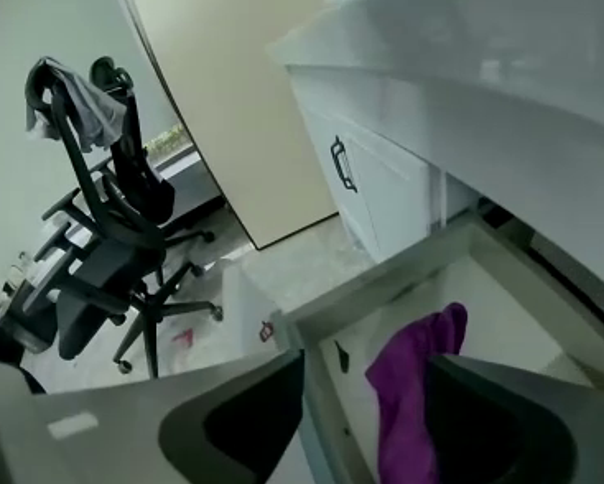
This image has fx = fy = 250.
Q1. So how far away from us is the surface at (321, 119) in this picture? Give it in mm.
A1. Somewhere near 539 mm.

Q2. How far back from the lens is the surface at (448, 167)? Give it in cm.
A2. 18.3 cm, roughly.

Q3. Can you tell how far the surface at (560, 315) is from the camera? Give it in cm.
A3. Roughly 13.5 cm.

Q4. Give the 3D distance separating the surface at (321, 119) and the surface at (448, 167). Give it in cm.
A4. Somewhere around 42.7 cm.

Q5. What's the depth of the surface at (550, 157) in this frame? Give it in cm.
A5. 8.3 cm or so.

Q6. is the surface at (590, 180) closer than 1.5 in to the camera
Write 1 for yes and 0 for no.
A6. 0

